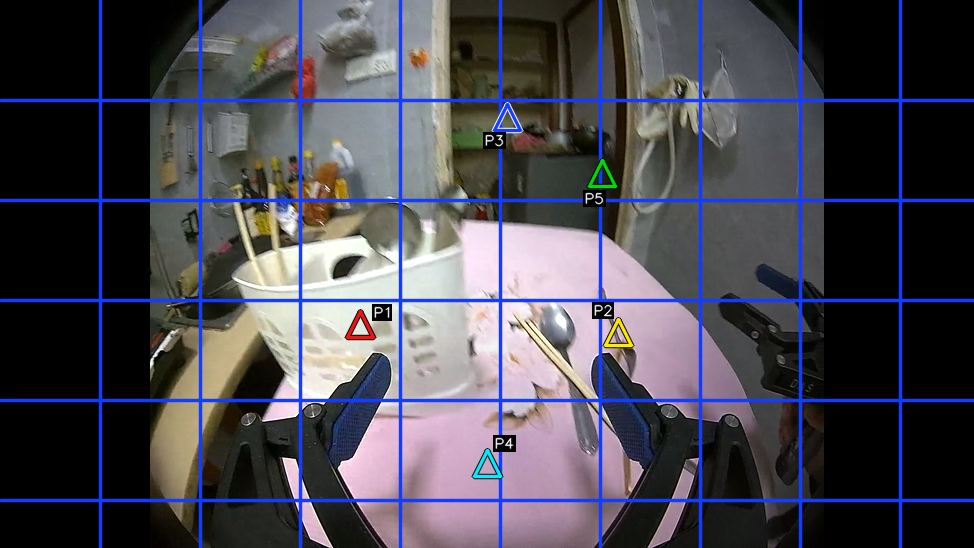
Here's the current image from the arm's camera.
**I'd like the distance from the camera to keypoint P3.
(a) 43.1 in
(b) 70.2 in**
b

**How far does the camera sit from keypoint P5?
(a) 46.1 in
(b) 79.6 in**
a

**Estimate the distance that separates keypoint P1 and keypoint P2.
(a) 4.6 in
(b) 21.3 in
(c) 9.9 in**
c

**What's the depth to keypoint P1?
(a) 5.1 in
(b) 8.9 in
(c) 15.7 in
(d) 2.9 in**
a

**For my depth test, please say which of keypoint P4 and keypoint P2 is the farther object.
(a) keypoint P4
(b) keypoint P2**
b

